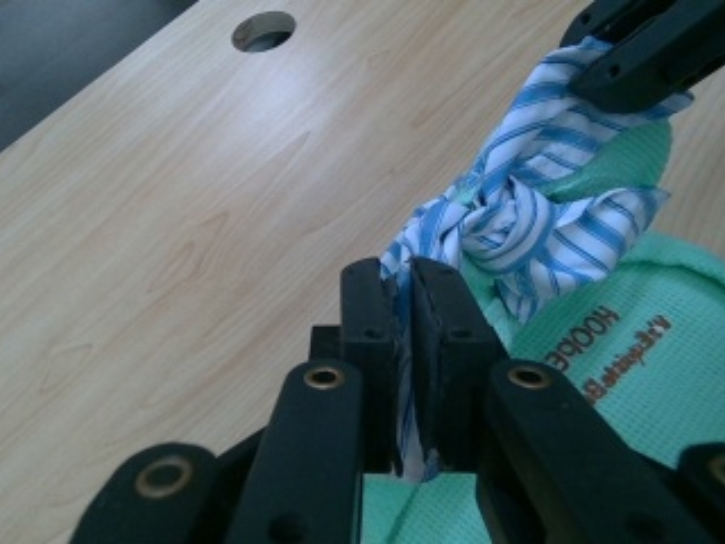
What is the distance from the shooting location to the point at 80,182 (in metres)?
0.308

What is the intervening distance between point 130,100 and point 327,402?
13.77 inches

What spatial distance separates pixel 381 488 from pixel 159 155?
242 millimetres

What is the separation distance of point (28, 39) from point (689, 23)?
1.831 m

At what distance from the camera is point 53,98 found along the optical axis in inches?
49.82

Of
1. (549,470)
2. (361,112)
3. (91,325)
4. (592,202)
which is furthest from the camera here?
(361,112)

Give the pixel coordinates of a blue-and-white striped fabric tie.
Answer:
(526, 214)

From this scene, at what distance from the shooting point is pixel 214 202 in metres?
0.281

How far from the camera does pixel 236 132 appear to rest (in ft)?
1.012

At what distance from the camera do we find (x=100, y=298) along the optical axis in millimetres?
260

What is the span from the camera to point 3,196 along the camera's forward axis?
312 mm

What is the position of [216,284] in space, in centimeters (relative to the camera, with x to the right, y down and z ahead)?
(-7.6, 0.7, 25.3)

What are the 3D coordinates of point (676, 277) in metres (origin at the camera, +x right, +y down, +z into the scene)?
(0.131, 0.002, 0.209)

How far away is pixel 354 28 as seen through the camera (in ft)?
1.131

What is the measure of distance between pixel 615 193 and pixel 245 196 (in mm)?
198

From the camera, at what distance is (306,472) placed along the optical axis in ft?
0.177

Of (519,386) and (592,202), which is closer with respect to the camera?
(519,386)

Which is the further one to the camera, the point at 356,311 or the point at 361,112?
the point at 361,112
